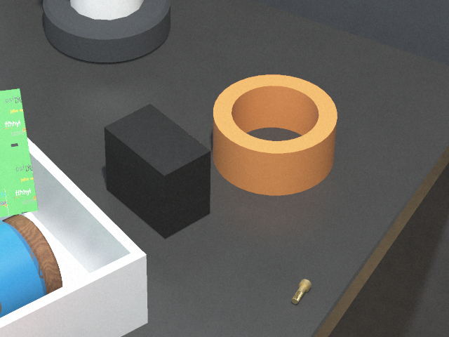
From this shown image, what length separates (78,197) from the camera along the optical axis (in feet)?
4.321

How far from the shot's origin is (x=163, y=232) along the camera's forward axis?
1.388 metres

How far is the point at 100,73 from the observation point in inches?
61.39

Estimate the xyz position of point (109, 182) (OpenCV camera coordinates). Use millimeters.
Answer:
(-99, 12, 1425)

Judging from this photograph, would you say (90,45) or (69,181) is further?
(90,45)

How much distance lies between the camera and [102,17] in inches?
61.52

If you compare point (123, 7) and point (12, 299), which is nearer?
point (12, 299)

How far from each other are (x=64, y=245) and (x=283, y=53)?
0.332 m

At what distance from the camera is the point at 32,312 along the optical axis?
48.13 inches

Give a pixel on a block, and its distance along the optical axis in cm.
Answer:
[158,170], 134.9 cm

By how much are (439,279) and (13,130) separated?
616 millimetres

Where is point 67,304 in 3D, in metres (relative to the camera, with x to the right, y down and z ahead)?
(-0.118, 0.102, 1.243)

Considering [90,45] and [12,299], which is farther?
[90,45]

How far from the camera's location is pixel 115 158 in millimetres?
1398

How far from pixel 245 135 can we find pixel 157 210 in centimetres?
10.5

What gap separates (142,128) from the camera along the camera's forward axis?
138.7 centimetres

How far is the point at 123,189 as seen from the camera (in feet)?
4.626

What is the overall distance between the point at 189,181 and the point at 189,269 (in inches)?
2.87
